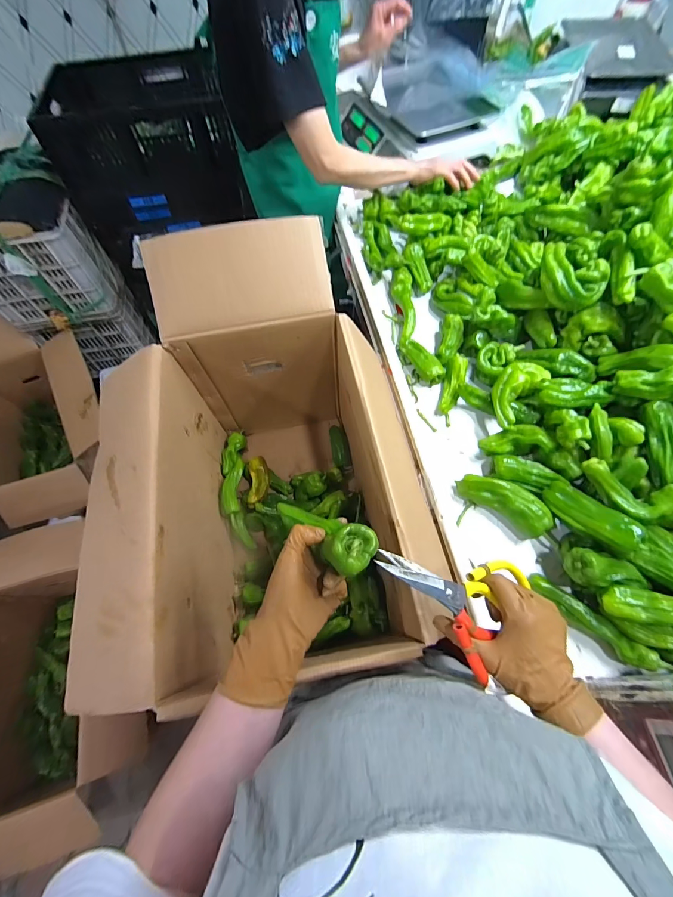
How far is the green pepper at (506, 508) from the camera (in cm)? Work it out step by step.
Opposite edges: (457, 481), (552, 529)
Actual span parallel to the image plane ~ 16.5 cm
Apparent span = sqrt((552 - 457)**2 + (529 - 481)**2) = 106 px
Focal length ~ 360 px
Distance = focal length * actual span / apparent span = 360 * 16.5 / 106 = 56.0 cm
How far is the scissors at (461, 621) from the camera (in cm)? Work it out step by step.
Opposite edges: (375, 554), (488, 685)
Actual span parallel to the image plane ~ 16.6 cm
Apparent span = sqrt((488 - 375)**2 + (685 - 554)**2) = 173 px
Distance = focal length * actual span / apparent span = 360 * 16.6 / 173 = 34.5 cm
